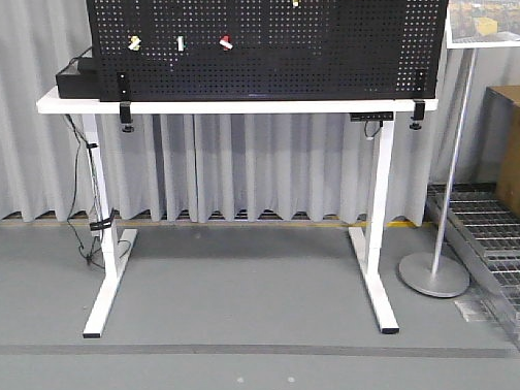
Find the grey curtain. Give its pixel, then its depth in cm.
(3, 10), 212.0 cm
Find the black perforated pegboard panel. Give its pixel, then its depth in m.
(191, 18), 1.412 m
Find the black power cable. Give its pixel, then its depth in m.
(104, 219), 1.954 m
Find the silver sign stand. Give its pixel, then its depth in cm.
(479, 14), 163.7 cm
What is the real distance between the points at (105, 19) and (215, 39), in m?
0.312
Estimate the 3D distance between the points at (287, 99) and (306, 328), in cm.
87.6
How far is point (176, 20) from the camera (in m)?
1.393
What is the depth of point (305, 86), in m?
1.503
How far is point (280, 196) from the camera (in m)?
2.428
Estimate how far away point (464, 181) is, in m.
2.656
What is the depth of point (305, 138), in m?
2.311
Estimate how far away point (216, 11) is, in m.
1.377
